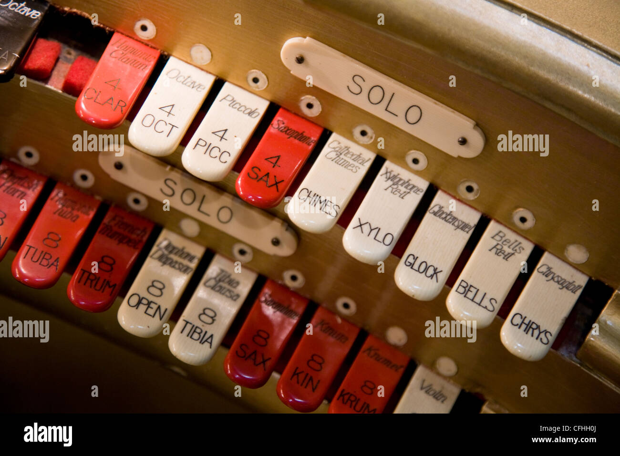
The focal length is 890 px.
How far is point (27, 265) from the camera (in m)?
0.31
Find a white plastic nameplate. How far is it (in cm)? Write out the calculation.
Location: (382, 97)
Endpoints: (282, 46), (481, 147)
Size in the image = sqrt((481 - 282)^2 + (147 - 46)^2) = 223 px
Physical size: about 7.0 cm
Distance from the camera = focal length * physical size / size in the image = 890 * 7.0 / 223 = 27.9 cm
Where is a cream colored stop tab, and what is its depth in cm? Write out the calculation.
Location: (436, 247)
Endpoints: (409, 295), (459, 201)
Size in the image = sqrt((459 - 409)^2 + (295 - 201)^2) = 106 px
Physical size: about 3.4 cm
Distance from the camera = focal length * physical size / size in the image = 890 * 3.4 / 106 = 28.5 cm
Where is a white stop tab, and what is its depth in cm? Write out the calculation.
Location: (159, 284)
Endpoints: (130, 332), (185, 238)
Size in the image = sqrt((185 - 130)^2 + (332 - 238)^2) = 109 px
Physical size: about 3.8 cm
Distance from the camera = focal length * physical size / size in the image = 890 * 3.8 / 109 = 31.0 cm
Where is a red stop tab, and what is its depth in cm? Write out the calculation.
Location: (263, 335)
Endpoints: (237, 383), (288, 289)
Size in the image = sqrt((288 - 237)^2 + (383 - 289)^2) = 107 px
Physical size: about 3.7 cm
Distance from the camera = focal length * physical size / size in the image = 890 * 3.7 / 107 = 30.8 cm
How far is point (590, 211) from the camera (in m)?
0.28
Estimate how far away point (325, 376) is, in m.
0.31
